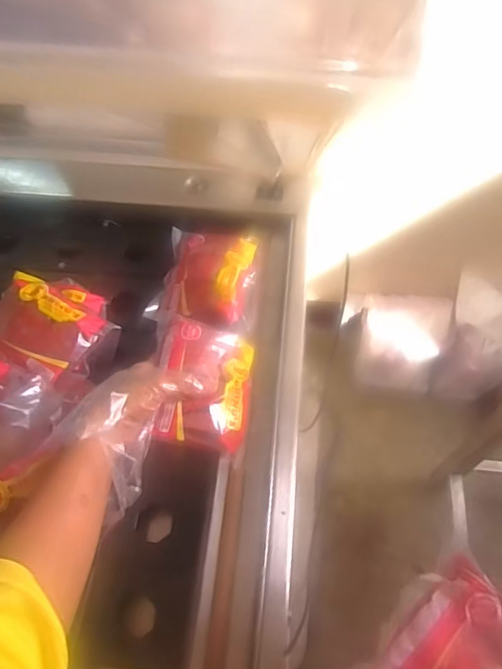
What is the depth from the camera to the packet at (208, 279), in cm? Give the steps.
Edges: (145, 309), (246, 309)
True span parallel to the image plane ≈ 12.6 cm
Apparent span = 246 − 145 = 101 px
Focal length ≈ 510 px
Distance = focal length × true span / apparent span = 510 × 12.6 / 101 = 63.6 cm
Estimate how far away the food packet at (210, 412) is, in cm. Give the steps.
Edges: (204, 324), (190, 443)
True span parallel to the image plane ≈ 12.6 cm
Apparent span = √((204 − 190)² + (443 − 324)²) = 120 px
Distance = focal length × true span / apparent span = 510 × 12.6 / 120 = 53.5 cm
